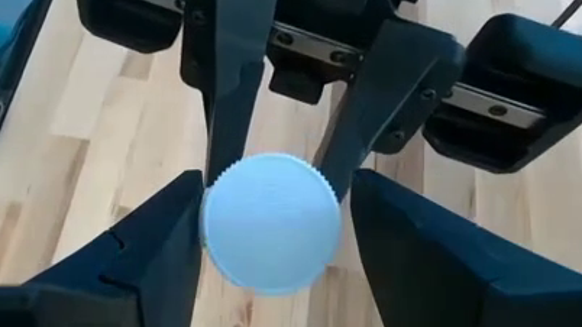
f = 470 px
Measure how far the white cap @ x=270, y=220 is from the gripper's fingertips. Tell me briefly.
It measures 1.7 centimeters.
